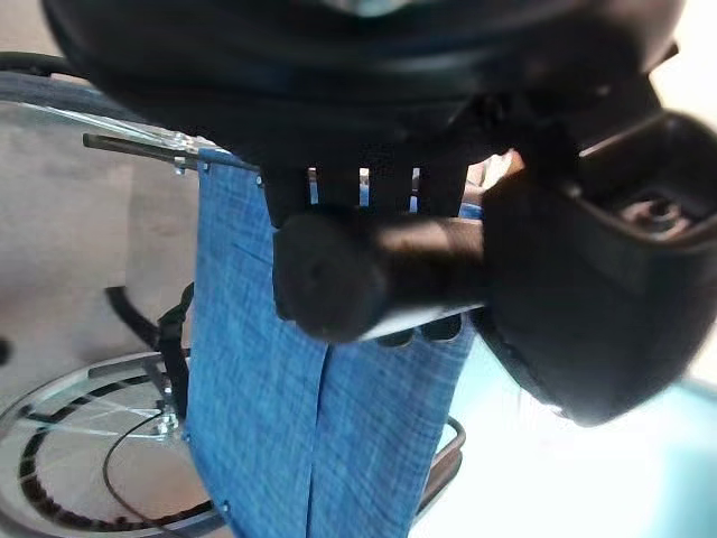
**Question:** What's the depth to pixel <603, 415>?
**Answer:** Around 6.4 cm

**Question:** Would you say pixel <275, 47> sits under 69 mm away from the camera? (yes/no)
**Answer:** Yes

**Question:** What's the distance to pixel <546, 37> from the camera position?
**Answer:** Around 4.6 cm

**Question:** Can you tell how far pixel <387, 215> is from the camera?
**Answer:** Around 8.8 cm

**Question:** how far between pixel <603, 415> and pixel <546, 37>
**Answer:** Around 6.4 cm

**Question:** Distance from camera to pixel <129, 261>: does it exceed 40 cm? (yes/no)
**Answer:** Yes

